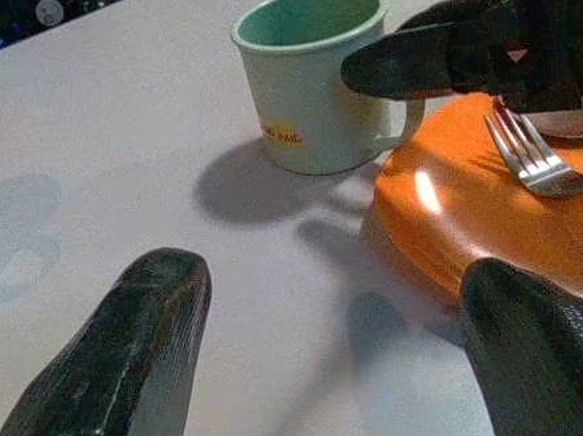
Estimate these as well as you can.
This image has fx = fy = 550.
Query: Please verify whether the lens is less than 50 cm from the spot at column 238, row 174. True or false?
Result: True.
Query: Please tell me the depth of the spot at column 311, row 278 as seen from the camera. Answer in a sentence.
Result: The z-distance from the camera to the spot at column 311, row 278 is 24.5 cm.
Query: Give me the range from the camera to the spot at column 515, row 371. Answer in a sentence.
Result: The depth of the spot at column 515, row 371 is 8.0 cm.
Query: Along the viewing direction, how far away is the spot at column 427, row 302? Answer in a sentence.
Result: The camera sees the spot at column 427, row 302 at a depth of 21.9 cm.
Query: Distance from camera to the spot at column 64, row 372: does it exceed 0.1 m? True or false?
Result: False.
